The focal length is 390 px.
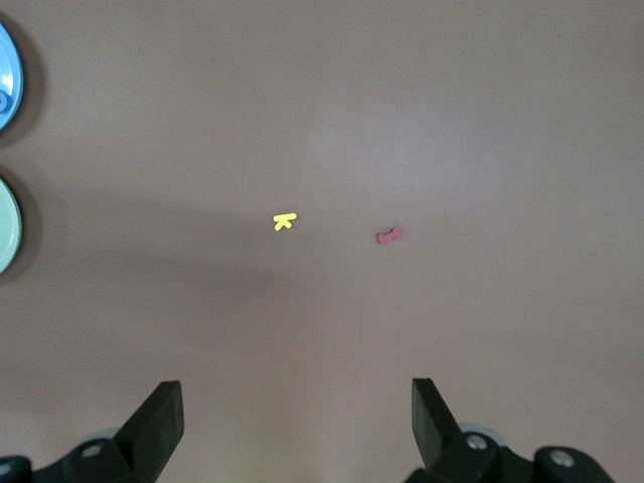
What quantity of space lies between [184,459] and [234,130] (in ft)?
1.787

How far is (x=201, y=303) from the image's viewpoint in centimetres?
60.4

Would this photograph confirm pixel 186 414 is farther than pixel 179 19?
Yes

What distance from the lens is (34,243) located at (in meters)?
0.587

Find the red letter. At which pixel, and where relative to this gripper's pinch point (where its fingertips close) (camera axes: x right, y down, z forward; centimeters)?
[389,236], offset (10.9, -6.9, 41.8)

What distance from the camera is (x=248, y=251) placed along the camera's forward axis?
0.590 metres

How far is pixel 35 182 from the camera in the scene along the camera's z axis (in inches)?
22.54

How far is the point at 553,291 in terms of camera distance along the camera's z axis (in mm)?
600

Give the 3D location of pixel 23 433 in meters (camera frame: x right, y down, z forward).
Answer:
(-0.498, 0.315, 0.640)

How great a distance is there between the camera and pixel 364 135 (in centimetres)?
56.3

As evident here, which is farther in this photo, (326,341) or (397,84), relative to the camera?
(326,341)

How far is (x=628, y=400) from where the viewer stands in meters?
0.630

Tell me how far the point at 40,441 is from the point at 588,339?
35.81 inches

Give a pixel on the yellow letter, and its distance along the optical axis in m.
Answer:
[284, 222], 0.577 m

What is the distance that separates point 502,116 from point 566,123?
0.307ft

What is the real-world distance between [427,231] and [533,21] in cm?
32.6

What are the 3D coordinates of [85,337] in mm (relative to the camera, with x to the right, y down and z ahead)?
(-380, 150, 613)

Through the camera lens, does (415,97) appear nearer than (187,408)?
Yes

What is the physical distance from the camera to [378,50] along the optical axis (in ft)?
1.784
